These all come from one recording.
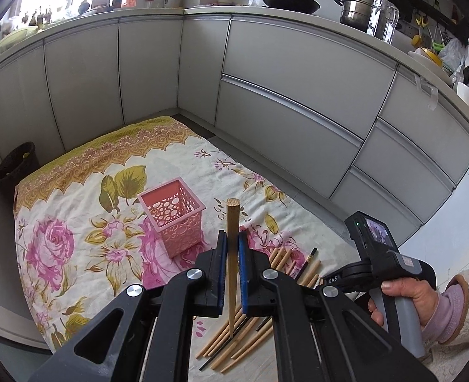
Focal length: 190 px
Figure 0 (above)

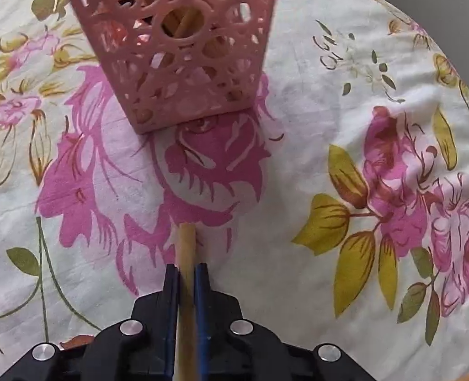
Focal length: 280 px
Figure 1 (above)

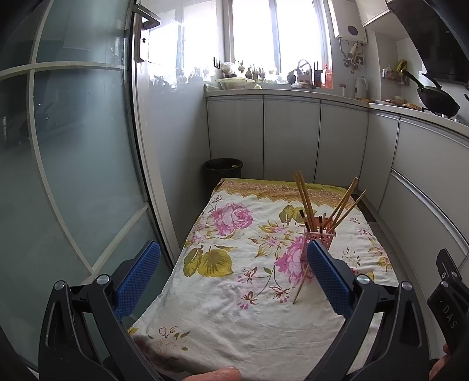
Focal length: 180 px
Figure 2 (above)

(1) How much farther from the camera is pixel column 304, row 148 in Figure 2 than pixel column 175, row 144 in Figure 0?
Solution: 67.7cm
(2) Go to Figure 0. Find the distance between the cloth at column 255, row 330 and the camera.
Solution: 23.8cm
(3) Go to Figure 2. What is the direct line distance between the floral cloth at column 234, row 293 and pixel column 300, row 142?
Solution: 110.6cm
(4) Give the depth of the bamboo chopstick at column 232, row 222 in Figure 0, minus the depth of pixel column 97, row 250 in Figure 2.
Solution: -15.4cm
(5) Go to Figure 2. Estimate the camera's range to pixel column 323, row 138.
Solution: 113.7cm
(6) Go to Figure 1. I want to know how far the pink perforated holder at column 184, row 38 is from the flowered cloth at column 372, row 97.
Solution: 13.2cm
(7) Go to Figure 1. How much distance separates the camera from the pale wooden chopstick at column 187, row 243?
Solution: 12.5cm
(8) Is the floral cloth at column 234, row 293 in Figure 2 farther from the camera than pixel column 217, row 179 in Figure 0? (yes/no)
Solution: No
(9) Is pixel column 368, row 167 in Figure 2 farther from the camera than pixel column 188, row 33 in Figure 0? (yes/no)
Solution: Yes
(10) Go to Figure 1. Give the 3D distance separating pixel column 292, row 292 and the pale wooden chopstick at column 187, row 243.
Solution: 5.5cm
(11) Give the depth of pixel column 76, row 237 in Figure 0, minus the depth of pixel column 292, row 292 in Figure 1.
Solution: 15.2cm
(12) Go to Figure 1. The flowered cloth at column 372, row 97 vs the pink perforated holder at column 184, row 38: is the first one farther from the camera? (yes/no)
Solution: Yes
